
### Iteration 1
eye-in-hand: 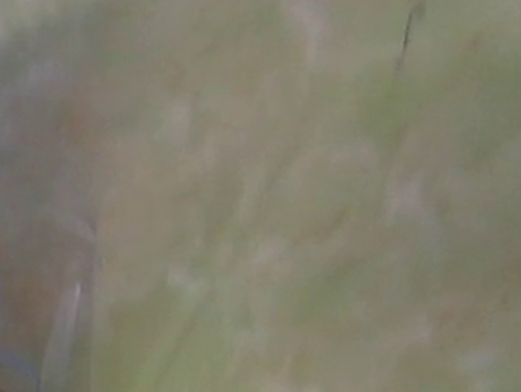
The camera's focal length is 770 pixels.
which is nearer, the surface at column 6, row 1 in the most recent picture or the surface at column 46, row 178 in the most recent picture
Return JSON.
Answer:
{"result": "surface at column 46, row 178 in the most recent picture"}
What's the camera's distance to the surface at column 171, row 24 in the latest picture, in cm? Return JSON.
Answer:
{"result_cm": 30.4}

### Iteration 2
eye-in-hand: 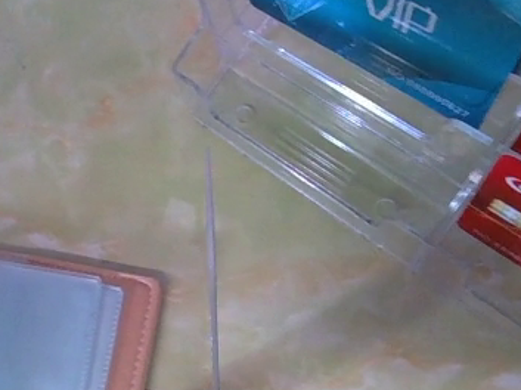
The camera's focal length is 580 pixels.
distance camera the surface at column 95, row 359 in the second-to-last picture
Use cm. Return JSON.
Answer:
{"result_cm": 26.3}

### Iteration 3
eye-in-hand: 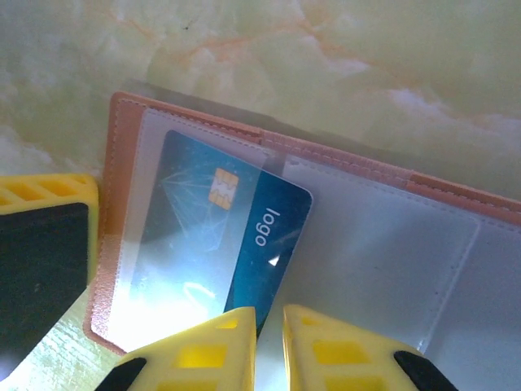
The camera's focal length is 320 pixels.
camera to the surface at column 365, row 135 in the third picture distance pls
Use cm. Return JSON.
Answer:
{"result_cm": 9.1}
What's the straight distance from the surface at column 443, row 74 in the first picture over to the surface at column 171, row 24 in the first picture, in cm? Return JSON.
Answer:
{"result_cm": 11.3}
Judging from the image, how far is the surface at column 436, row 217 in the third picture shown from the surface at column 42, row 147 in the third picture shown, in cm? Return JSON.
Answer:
{"result_cm": 15.8}
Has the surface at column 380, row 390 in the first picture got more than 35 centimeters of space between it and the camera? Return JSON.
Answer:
{"result": false}
